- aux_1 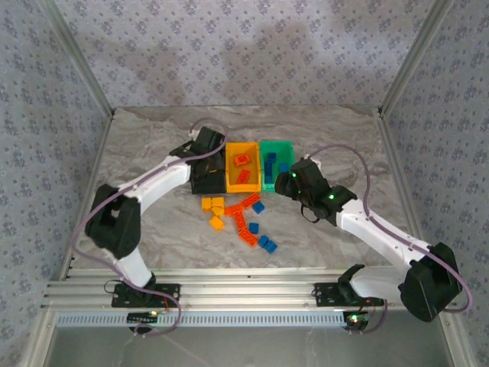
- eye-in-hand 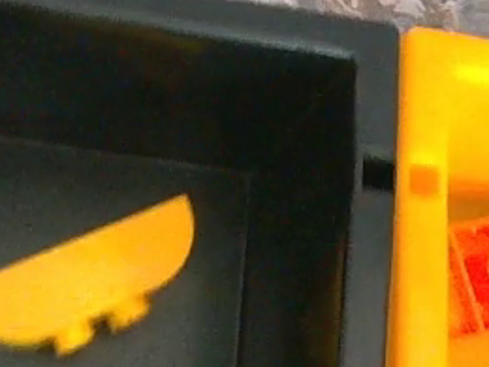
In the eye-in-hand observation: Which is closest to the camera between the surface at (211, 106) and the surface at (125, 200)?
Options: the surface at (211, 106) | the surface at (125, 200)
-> the surface at (211, 106)
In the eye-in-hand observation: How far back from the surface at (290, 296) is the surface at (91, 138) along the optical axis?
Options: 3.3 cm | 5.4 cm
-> 3.3 cm
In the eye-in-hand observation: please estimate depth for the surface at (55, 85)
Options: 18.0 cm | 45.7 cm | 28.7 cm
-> 18.0 cm
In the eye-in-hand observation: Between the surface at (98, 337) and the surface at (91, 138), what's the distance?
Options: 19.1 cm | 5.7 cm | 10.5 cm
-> 5.7 cm
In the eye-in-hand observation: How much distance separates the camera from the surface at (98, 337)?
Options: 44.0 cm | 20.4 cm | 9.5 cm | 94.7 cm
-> 20.4 cm
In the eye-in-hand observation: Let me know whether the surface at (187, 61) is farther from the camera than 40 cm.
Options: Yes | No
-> No
